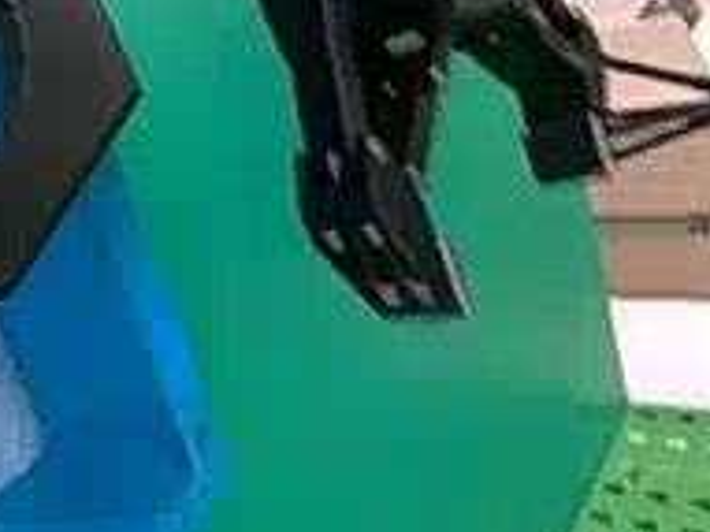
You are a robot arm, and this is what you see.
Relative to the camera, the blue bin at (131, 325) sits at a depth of 12.3 in.
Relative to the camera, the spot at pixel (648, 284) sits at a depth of 64.1 in.
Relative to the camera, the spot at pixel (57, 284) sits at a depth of 12.8 in.
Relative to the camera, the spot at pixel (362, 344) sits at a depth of 24.1 in.
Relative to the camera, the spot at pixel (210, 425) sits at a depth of 13.4 in.
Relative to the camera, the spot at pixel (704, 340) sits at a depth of 55.1 in.
